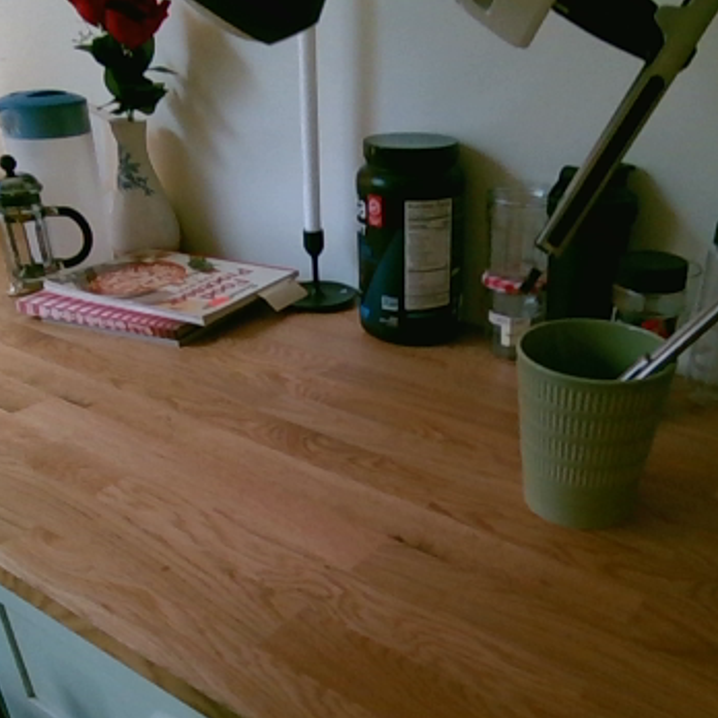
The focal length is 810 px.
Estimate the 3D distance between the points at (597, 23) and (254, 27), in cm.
24.0
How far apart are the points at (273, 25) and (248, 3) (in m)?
0.02
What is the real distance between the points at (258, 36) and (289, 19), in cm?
2.4
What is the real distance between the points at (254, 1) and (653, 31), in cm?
26.8
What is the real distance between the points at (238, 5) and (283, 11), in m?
0.03
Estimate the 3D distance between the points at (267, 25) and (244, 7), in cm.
1.9
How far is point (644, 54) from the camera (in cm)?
56.5
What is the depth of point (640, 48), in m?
0.56
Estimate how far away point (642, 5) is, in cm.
54.3
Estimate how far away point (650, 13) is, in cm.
54.5
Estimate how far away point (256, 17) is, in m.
0.48
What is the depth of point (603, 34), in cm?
57.0
